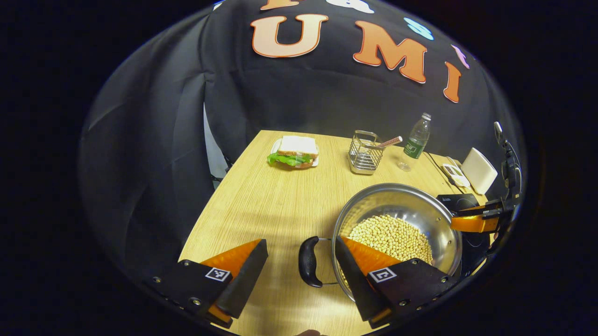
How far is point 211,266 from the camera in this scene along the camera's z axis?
0.075 meters

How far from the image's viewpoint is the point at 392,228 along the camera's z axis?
0.745ft

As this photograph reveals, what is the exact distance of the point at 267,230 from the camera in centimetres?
24.4

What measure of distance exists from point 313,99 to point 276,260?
2.064ft

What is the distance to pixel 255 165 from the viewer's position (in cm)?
39.6

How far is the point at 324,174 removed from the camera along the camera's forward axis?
0.391 meters

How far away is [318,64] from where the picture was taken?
44.3cm

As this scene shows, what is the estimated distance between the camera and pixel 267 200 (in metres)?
0.301

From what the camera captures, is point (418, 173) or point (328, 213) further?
point (418, 173)

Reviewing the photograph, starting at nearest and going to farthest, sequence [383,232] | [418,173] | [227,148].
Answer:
[383,232] < [418,173] < [227,148]

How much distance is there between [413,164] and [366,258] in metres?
0.467

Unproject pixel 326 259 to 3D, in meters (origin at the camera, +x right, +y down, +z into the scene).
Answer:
(0.046, 0.165, 0.200)

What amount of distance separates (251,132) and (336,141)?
441 millimetres

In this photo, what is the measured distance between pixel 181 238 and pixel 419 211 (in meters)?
0.959

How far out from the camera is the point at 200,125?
0.535 meters

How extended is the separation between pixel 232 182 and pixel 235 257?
0.866 ft

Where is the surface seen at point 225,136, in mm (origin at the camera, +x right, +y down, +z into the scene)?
(-359, -187, 656)

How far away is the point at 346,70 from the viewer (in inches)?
16.97

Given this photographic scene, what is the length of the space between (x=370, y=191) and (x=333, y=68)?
53.7 cm

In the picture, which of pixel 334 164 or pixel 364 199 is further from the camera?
pixel 334 164

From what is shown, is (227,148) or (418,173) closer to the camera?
(418,173)

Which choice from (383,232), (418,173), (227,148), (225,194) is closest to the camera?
(383,232)

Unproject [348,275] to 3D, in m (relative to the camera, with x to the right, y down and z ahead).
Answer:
(0.040, 0.097, 0.087)
